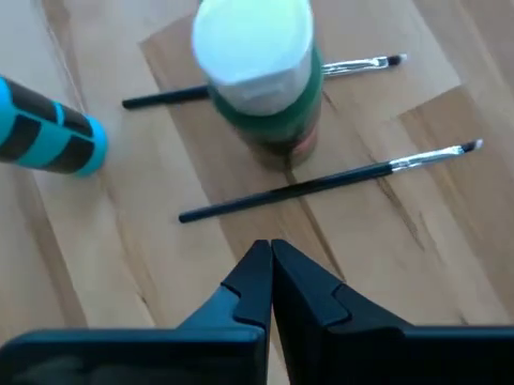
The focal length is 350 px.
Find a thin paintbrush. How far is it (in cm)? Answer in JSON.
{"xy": [372, 171], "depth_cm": 16.1}
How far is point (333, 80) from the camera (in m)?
0.170
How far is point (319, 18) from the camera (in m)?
0.173
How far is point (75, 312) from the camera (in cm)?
18.6
